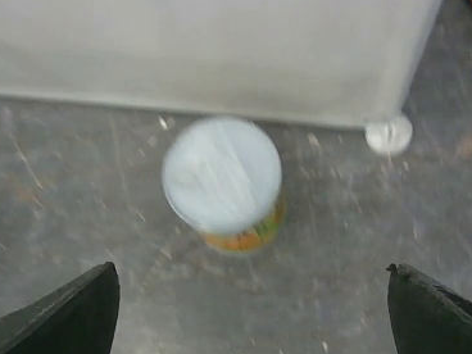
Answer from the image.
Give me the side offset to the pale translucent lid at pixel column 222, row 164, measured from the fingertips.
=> left by 0.020 meters
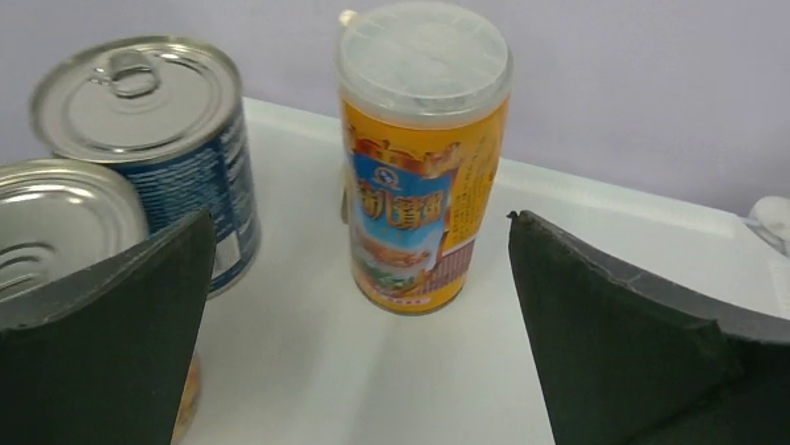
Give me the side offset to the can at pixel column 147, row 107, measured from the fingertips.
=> left by 0.092 meters
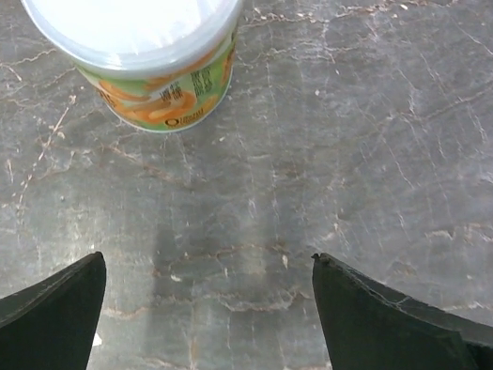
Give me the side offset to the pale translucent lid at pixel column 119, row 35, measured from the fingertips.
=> left by 0.026 meters
